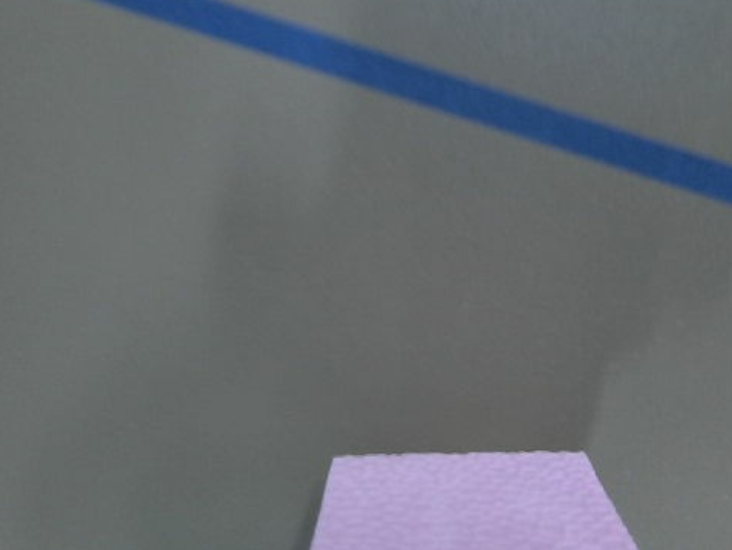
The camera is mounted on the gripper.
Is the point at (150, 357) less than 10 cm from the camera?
No.
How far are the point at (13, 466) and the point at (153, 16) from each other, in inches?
5.2 in.
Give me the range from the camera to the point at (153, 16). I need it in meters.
0.184 m.
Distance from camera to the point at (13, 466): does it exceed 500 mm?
No.
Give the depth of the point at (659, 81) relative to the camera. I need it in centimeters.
17.7 cm.
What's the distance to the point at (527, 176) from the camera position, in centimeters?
18.3 cm.
